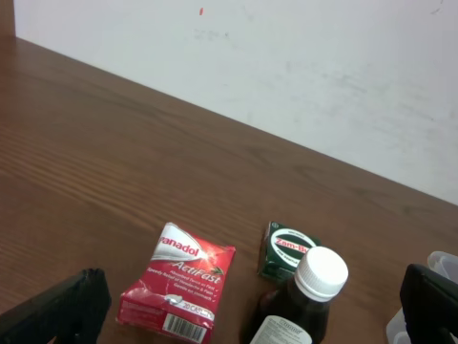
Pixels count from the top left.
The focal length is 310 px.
vertical aim offset for the bottle, gripper frame: 9.9 cm down
the bottle offset from gripper (L/R): 3.1 cm right
the bottle ahead of fingertips along the gripper's pointing direction: 7.3 cm
fingertips → the green box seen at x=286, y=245: 24.4 cm
